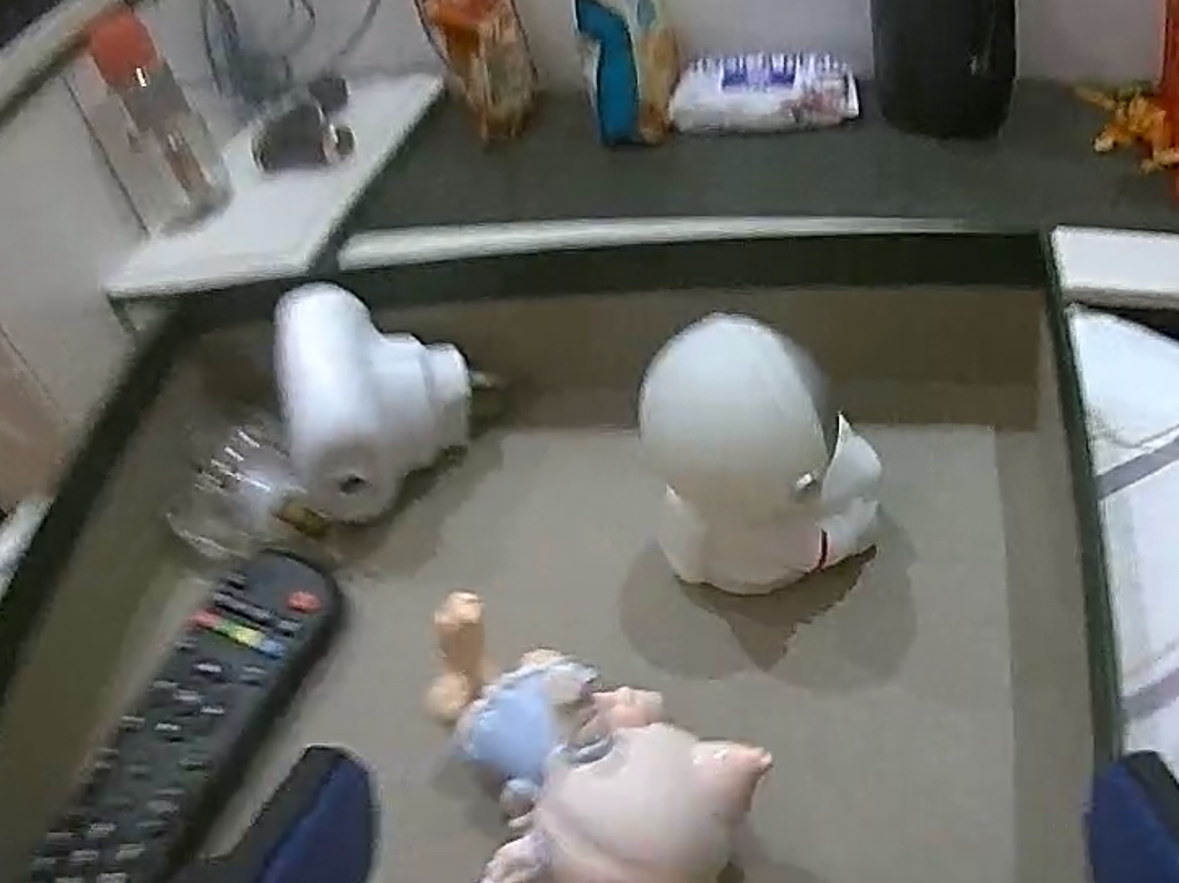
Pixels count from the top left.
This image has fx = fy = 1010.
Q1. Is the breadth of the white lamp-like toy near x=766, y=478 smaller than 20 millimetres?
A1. No.

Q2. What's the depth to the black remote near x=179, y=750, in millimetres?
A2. 231 millimetres.

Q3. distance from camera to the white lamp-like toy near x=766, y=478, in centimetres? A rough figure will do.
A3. 22 centimetres.

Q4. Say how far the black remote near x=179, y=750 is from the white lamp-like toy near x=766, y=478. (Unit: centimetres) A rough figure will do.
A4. 17 centimetres.

